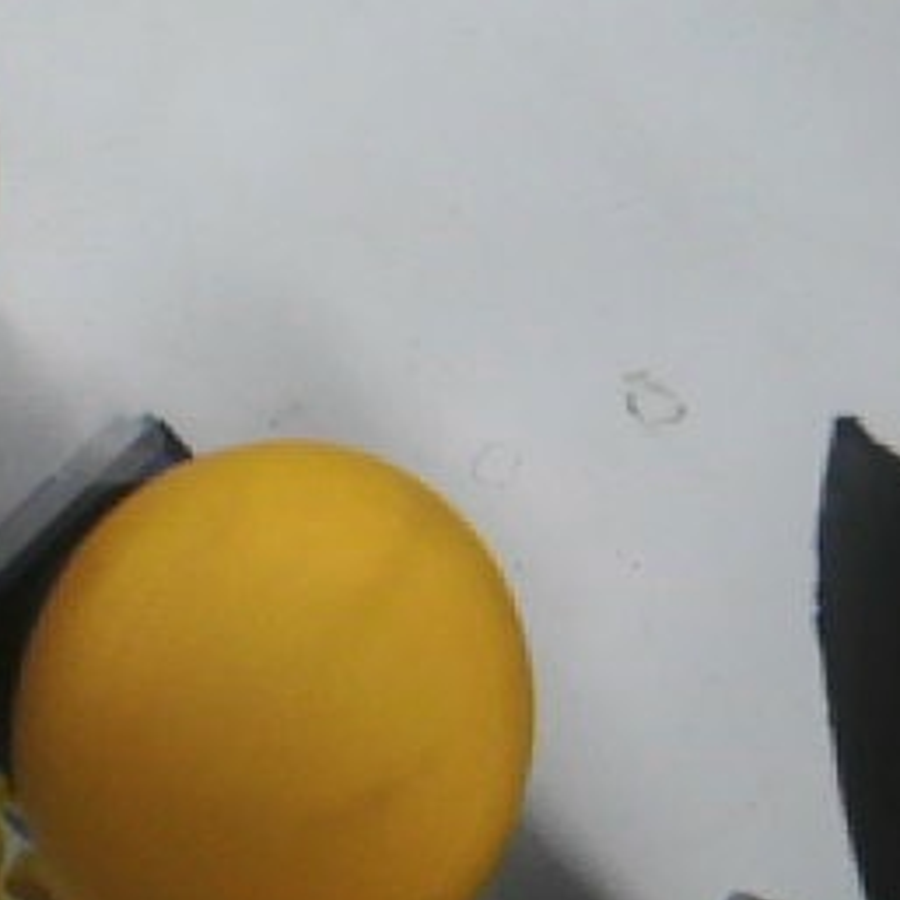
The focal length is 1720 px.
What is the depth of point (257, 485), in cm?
12.5
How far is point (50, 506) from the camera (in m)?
0.173
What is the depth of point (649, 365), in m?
0.221
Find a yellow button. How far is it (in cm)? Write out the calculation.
Position in the image: (274, 709)
Edges: (15, 724), (530, 724)
Size in the image = 530 - 15 = 515 px
Physical size: about 3.8 cm
Depth = focal length * physical size / size in the image = 1720 * 3.8 / 515 = 12.7 cm
